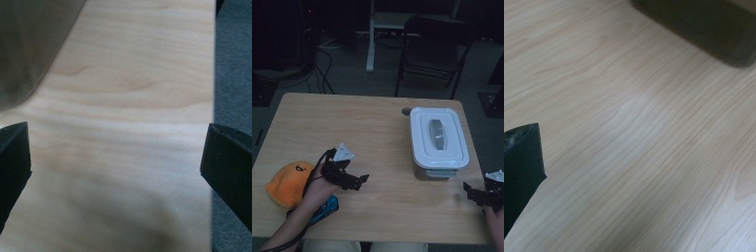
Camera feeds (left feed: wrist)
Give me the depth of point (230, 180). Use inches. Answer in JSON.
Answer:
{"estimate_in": 3.2}
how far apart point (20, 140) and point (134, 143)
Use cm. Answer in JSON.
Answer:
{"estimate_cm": 7.7}
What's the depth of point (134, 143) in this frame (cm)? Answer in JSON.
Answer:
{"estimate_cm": 14.2}
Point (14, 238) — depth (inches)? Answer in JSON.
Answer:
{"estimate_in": 4.1}
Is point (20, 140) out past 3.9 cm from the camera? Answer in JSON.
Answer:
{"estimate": true}
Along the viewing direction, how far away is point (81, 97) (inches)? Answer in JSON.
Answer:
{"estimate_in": 6.1}
